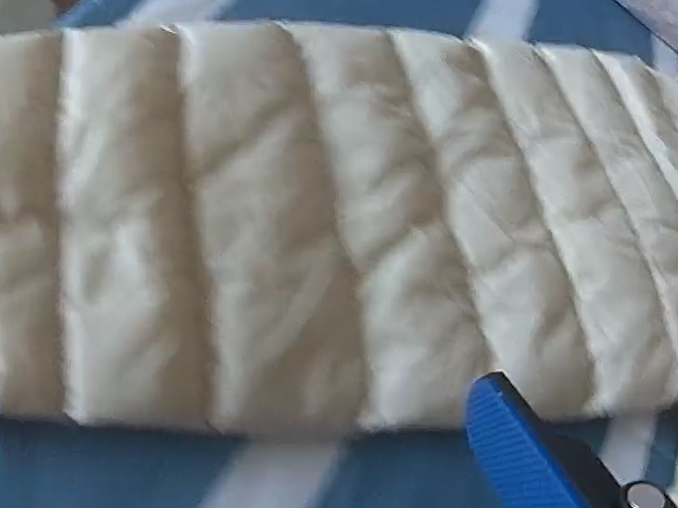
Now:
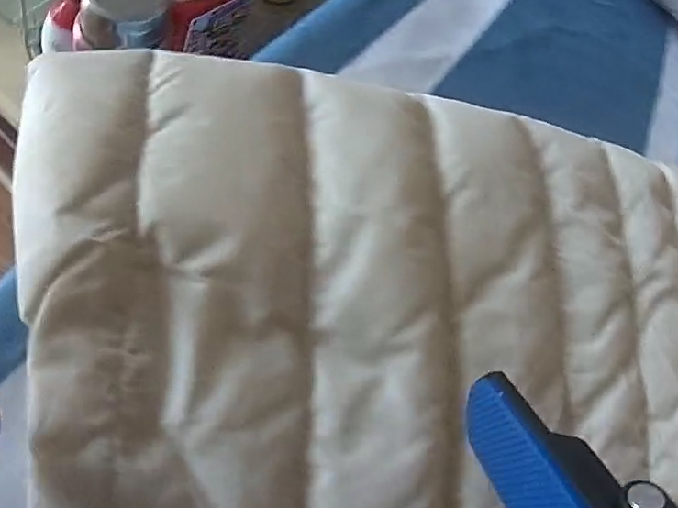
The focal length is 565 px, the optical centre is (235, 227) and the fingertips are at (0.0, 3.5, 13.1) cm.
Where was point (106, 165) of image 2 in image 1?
out of view
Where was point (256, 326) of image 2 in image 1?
[12, 215]
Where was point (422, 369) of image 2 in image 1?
[151, 229]
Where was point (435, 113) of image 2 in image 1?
[184, 35]
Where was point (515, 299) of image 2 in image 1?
[260, 167]
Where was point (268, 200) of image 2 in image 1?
[17, 123]
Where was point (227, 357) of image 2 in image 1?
out of view
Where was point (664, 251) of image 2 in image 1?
[471, 113]
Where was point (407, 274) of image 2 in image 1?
[129, 157]
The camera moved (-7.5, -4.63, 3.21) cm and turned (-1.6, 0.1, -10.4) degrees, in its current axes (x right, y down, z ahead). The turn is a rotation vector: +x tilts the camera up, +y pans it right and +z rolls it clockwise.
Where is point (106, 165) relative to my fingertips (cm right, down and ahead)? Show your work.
In image 1: out of view, so can't triangulate
Depth ≈ 14.2 cm
Right of the camera = (x - centre x) · depth / focal length = (106 - 235) · 14.2 / 565 = -3.2 cm
Down from the camera = (y - centre y) · depth / focal length = (165 - 227) · 14.2 / 565 = -1.6 cm
Offset = (right, down, depth) - fingertips = (-3.2, -1.6, 14.2) - (0.0, 3.5, 13.1) = (-3.2, -5.1, 1.1) cm
Would the fingertips close on that exact spot? no
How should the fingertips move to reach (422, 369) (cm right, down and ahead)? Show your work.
In image 1: (151, 229)
Lens distortion: noticeable, but triangulation still works here
Corrected for the turn = (151, 229) rotated by (1.6, -0.1, 10.4) degrees = (152, 198)
Disparity in x = 152 - 422 = -270 px
Pixels from centre = 152 - 235 = -83 px
Depth = (focal length · move right - pixels from centre · move ahead) / disparity = (565 · (-7.5) - (-83) · 3.21) / (-270) = (-4237.5 - (-266.43)) / (-270) = -3971.07 / (-270) = 14.7 cm
Right of the camera ≈ 5.2 cm
Down from the camera ≈ 3.9 cm
Offset = (right, down, depth) - fingertips = (5.2, 3.9, 14.7) - (0.0, 3.5, 13.1) = (5.2, 0.4, 1.6) cm
Would the fingertips close on that exact spot? no
